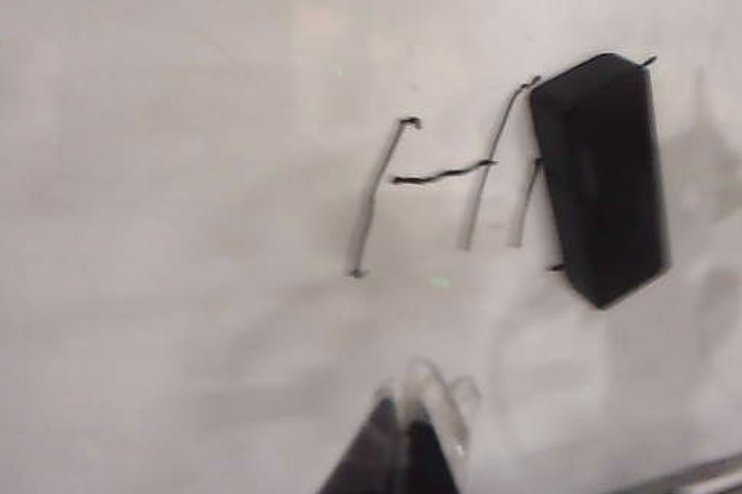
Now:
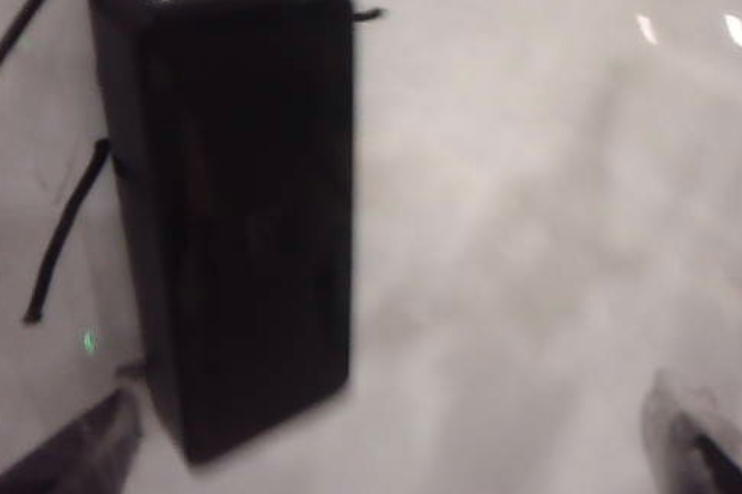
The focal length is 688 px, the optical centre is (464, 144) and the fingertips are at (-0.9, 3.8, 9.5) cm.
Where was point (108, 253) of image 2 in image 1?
[542, 210]
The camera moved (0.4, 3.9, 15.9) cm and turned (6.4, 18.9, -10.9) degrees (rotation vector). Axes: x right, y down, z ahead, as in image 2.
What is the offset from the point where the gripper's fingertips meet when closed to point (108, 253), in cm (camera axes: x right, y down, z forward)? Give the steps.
Same point in image 1: (542, 210)
Lens distortion: small
Without the rotation = (542, 210) rotated by (-6.4, -18.9, 10.9) degrees = (291, 283)
Shift in x = 291 − 108 = 183 px
Pixels from centre = 291 − 464 = -173 px
Depth = (focal length × move right − pixels from centre × move ahead) / shift = (688 × 0.4 − (-173) × 15.9) / 183 = (275.2 − (-2750.7)) / 183 = 3025.9 / 183 = 16.5 cm
Right of the camera = (x − centre x) × depth / focal length = (108 − 464) × 16.5 / 688 = -8.5 cm
Down from the camera = (y − centre y) × depth / focal length = (253 − 144) × 16.5 / 688 = 2.6 cm
Offset = (right, down, depth) − fingertips = (-8.5, 2.6, 16.5) − (-0.9, 3.8, 9.5) = (-7.6, -1.2, 7.0) cm
Would closing now pinch that exact spot? no
